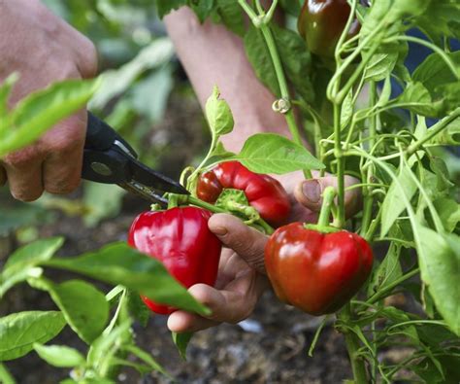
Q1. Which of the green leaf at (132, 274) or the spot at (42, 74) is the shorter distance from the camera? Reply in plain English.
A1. The nearer to the camera, of the green leaf at (132, 274) and the spot at (42, 74), is the green leaf at (132, 274).

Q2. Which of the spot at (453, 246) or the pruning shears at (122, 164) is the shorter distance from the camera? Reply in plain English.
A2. The nearer to the camera, of the spot at (453, 246) and the pruning shears at (122, 164), is the spot at (453, 246).

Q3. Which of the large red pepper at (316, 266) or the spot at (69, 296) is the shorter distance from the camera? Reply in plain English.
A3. The nearer to the camera, of the large red pepper at (316, 266) and the spot at (69, 296), is the spot at (69, 296).

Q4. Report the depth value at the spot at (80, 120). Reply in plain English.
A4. The distance between the lens and the spot at (80, 120) is 92.1 cm.

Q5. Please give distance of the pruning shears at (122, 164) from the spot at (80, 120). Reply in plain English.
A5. The spot at (80, 120) lies at a distance from the pruning shears at (122, 164) of about 6.5 cm.

